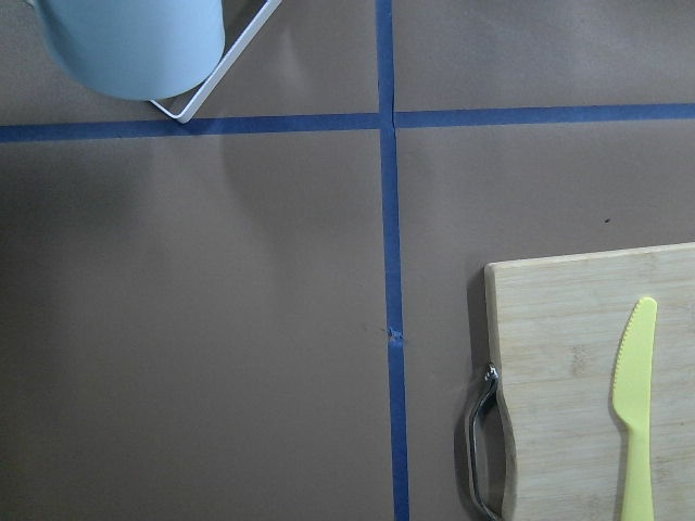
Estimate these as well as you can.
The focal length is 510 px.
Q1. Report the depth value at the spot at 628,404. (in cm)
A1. Roughly 30.0 centimetres from the viewpoint.

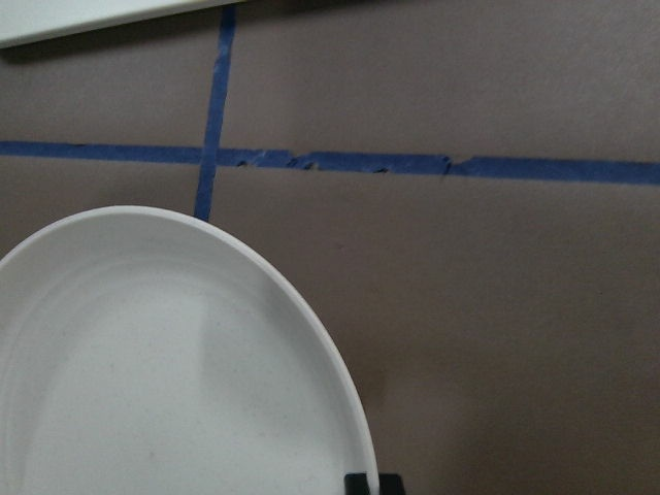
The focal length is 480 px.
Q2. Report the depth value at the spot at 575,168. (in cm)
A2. Roughly 19.8 centimetres from the viewpoint.

